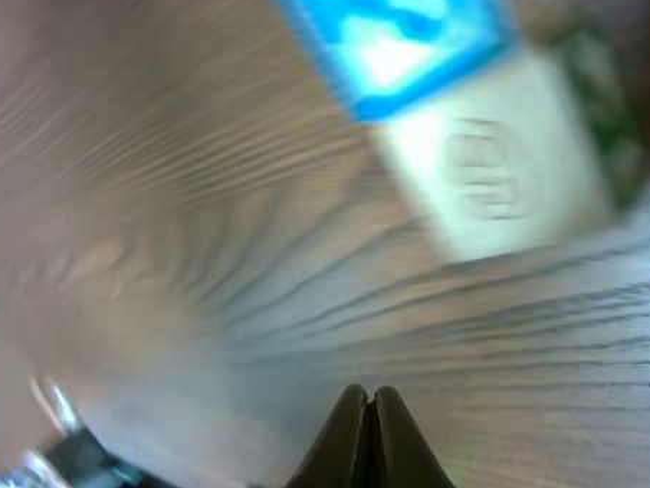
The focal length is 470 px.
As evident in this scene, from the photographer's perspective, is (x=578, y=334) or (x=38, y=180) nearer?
(x=578, y=334)

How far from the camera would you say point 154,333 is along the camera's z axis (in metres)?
0.292

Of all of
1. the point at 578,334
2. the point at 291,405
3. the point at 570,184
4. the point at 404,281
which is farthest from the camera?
the point at 291,405

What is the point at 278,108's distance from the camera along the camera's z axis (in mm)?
136

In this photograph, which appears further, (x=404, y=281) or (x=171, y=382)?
(x=171, y=382)

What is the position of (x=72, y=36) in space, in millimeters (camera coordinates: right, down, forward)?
(-95, -78, 184)

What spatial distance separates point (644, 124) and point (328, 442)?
0.258ft

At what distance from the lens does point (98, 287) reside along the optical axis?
12.23 inches

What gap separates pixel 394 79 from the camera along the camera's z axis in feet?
0.249

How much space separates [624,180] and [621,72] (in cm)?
2.1

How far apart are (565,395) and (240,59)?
0.131 m

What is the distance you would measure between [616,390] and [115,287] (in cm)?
26.9

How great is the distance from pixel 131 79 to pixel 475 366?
0.154m

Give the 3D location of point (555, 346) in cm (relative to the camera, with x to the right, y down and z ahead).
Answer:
(6.0, 2.7, 11.7)

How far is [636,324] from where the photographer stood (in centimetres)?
10.0

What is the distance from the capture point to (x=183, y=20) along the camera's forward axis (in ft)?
0.467

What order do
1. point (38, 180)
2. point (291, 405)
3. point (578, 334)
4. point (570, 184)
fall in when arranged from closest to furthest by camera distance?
1. point (570, 184)
2. point (578, 334)
3. point (291, 405)
4. point (38, 180)

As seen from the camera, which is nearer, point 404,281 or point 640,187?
point 640,187

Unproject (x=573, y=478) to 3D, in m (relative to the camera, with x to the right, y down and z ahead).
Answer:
(0.076, 0.072, 0.137)

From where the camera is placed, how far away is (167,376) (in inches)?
12.52

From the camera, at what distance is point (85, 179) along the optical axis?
0.789 feet

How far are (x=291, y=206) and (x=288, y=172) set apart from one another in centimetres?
1.3

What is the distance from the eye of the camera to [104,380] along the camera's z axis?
0.431 meters
